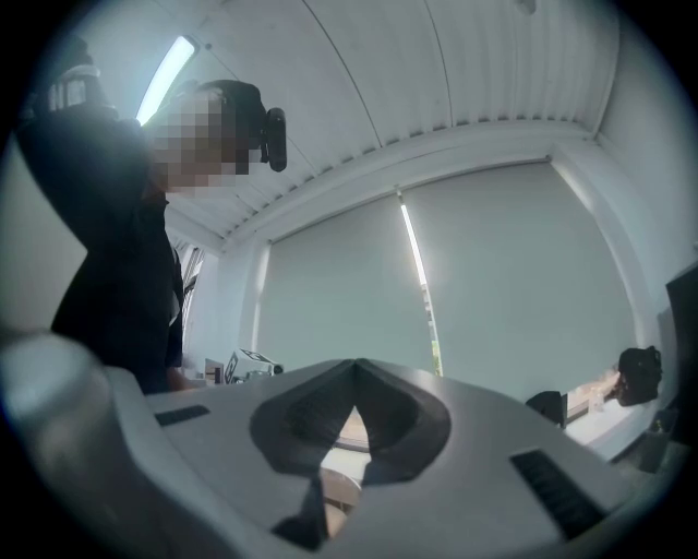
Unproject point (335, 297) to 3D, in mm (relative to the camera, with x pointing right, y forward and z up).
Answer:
(-159, 1324, -164)

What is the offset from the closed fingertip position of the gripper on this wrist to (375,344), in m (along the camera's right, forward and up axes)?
(0.149, 0.968, -0.406)

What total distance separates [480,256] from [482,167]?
3.065 ft

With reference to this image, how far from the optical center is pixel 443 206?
124.6 centimetres

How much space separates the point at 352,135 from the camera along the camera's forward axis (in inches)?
42.00

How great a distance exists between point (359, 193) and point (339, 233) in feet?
1.348

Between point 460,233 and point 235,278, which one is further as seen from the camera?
point 235,278

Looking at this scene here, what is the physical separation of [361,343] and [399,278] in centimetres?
54.7

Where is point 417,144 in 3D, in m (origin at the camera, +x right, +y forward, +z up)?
(0.543, 1.160, 1.158)

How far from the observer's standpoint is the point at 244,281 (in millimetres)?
1426

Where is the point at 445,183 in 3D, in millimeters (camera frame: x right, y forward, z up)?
(843, 1303, 869)

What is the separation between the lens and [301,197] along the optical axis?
1474mm

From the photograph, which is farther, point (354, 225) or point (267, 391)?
point (354, 225)

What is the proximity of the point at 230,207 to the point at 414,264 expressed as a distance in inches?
84.50

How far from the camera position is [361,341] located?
3.647 feet

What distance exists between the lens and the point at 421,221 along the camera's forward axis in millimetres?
1280

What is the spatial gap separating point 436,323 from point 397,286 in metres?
0.383

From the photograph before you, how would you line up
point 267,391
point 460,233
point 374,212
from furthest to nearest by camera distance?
point 374,212 > point 460,233 > point 267,391

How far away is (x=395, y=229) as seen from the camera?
4.487 feet

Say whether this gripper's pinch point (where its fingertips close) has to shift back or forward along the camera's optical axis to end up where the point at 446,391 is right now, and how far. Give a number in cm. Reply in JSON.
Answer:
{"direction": "back", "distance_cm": 4.9}

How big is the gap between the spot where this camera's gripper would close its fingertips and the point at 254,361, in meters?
0.215

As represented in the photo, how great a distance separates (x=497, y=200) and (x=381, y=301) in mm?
1332

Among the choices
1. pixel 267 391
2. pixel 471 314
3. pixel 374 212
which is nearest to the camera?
pixel 267 391

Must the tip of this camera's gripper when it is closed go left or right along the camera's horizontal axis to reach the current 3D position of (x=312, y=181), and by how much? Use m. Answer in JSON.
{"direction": "left", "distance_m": 0.365}

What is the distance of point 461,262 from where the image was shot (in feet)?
3.557

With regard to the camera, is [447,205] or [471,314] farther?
[447,205]

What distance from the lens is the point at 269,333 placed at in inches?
51.70
